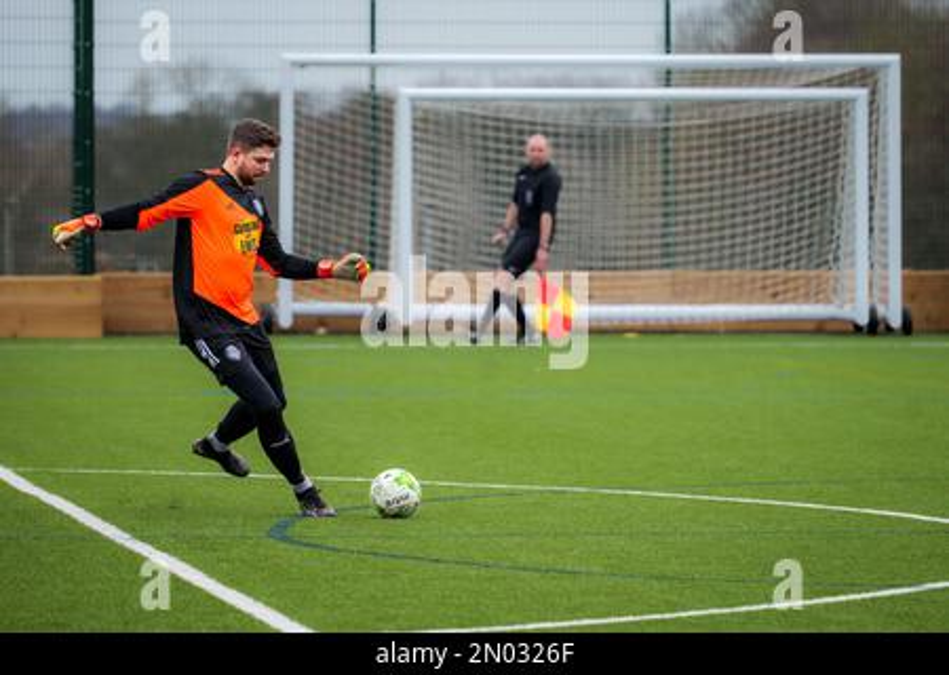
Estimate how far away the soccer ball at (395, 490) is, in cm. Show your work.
Opposite edges: (369, 493), (421, 493)
Real size ≈ 24.2 cm
Size in the image = 421 − 369 = 52 px
Focal length ≈ 3920 px
Depth = focal length × real size / size in the image = 3920 × 24.2 / 52 = 1824.3 cm
